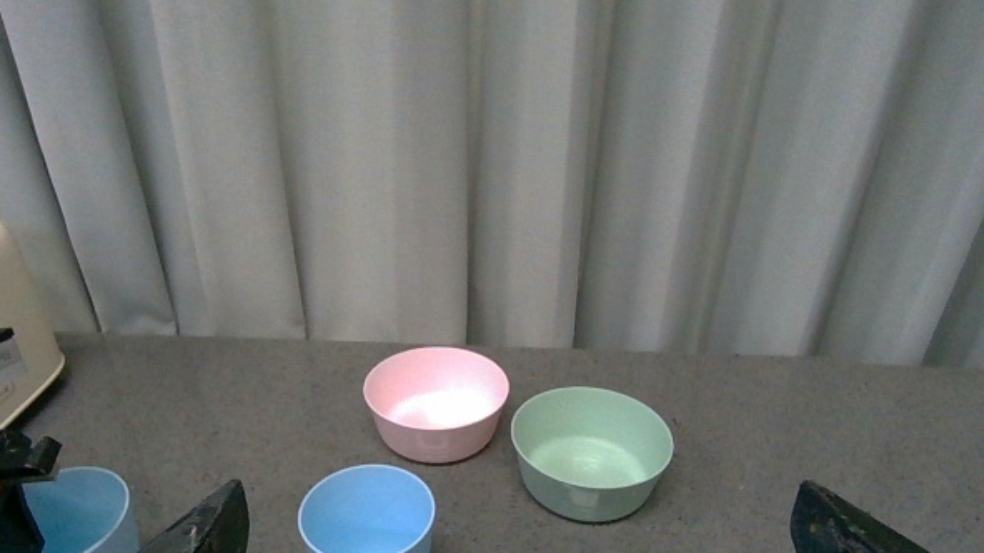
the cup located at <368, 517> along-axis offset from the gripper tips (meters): 0.233
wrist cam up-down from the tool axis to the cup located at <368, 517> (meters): down 0.231
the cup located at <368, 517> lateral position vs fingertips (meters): left 0.062
